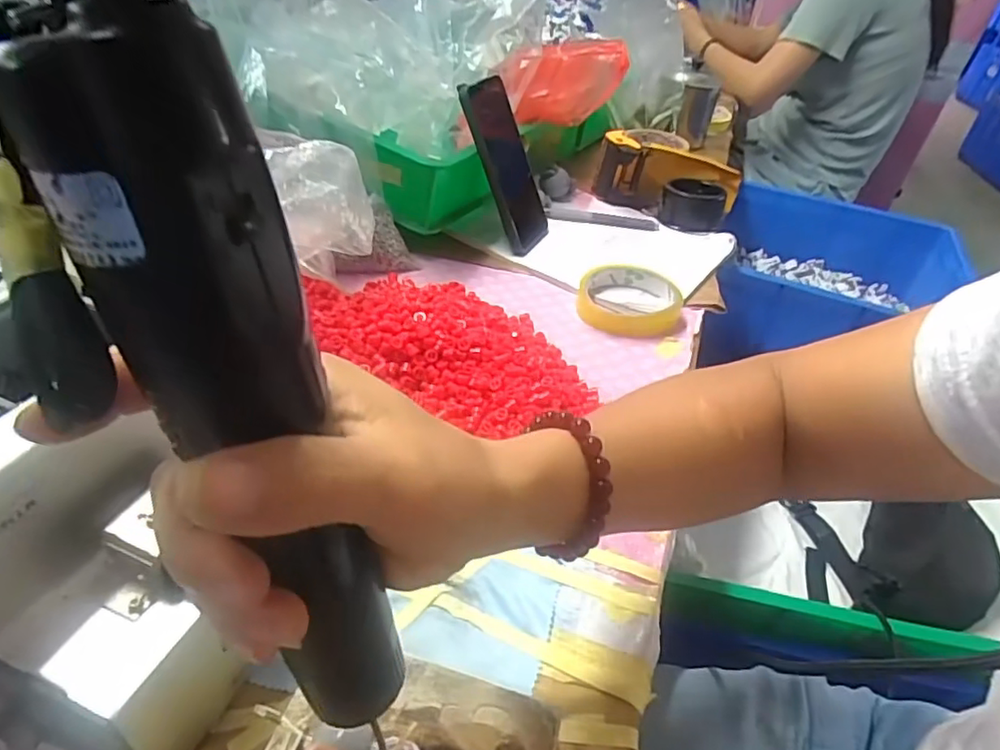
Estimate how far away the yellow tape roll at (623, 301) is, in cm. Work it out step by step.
Opposite edges: (575, 303), (683, 302)
Actual size ≈ 9.8 cm
Apparent size = √((683 − 575)² + (303 − 302)²) = 108 px
Focal length ≈ 620 px
Distance = focal length × actual size / apparent size = 620 × 9.8 / 108 = 56.3 cm
